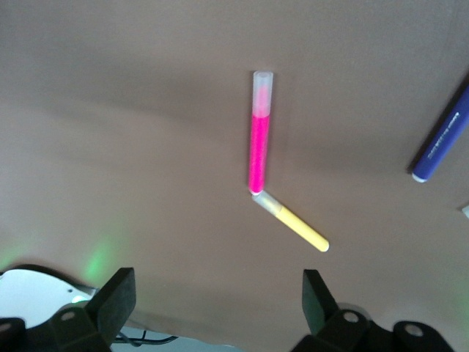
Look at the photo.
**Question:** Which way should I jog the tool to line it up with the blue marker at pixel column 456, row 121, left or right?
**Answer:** right

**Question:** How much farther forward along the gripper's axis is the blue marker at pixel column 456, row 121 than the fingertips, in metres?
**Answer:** roughly 0.071 m

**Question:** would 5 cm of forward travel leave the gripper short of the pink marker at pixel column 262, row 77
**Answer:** yes

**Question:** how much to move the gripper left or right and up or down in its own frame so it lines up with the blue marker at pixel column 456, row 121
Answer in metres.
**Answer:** right by 0.187 m, then up by 0.103 m

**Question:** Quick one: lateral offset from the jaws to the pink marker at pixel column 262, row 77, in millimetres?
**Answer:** right by 31 mm

